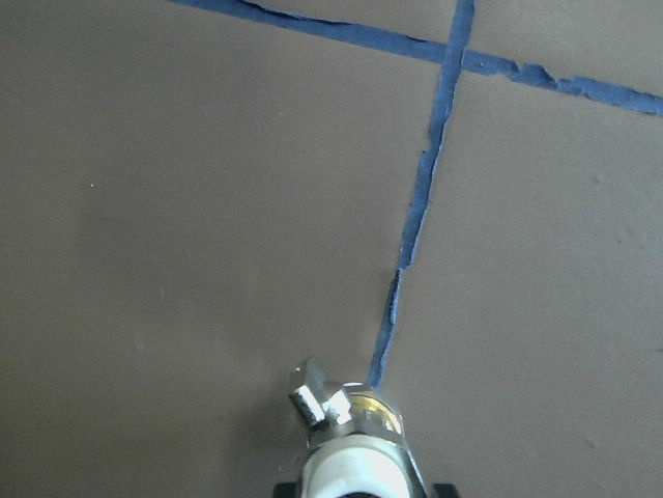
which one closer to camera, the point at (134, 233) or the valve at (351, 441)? the valve at (351, 441)
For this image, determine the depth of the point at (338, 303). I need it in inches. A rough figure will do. 9 in
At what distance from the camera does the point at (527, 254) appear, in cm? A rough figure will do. 23 cm
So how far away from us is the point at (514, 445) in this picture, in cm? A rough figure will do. 23 cm
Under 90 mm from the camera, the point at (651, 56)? no
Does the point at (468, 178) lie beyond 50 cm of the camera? no
